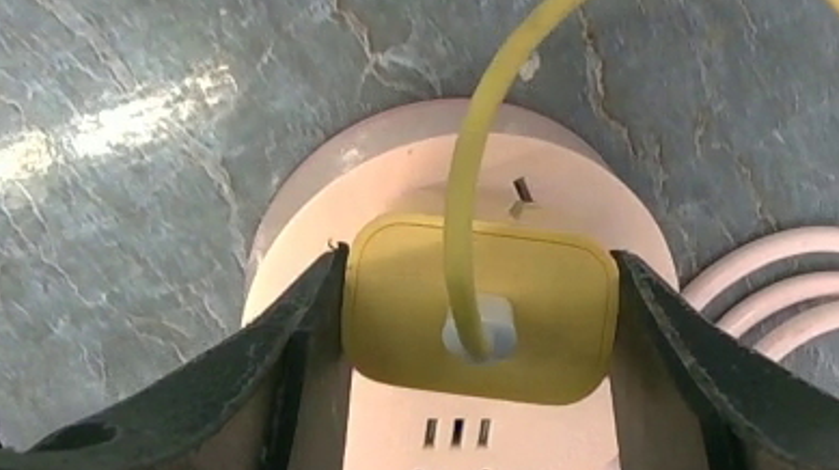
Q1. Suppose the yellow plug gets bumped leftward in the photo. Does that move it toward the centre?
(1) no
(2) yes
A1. 2

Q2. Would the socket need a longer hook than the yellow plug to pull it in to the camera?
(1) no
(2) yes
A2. 2

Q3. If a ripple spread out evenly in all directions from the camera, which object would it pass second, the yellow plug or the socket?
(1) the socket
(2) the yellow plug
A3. 1

